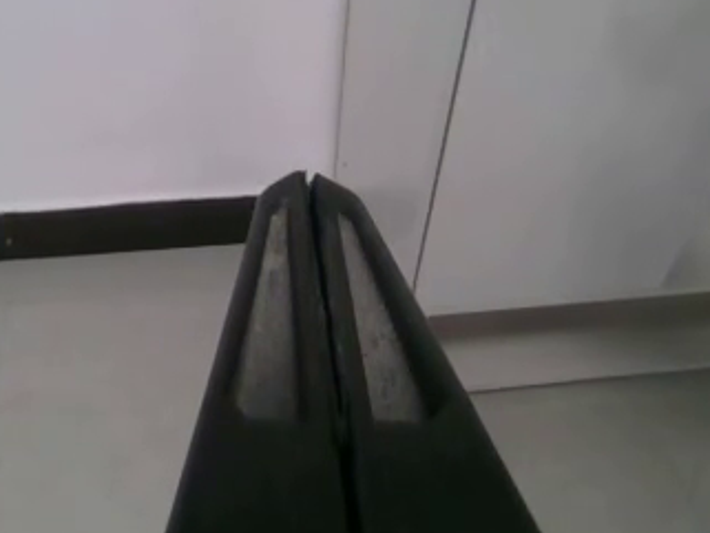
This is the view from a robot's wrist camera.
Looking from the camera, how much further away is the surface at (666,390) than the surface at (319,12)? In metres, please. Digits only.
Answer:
0.113
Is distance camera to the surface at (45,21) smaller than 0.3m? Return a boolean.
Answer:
false
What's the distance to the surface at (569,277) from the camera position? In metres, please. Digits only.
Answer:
0.605
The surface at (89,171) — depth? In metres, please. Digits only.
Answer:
0.680
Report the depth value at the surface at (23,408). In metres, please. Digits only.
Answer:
0.625
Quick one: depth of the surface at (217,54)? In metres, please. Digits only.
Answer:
0.639
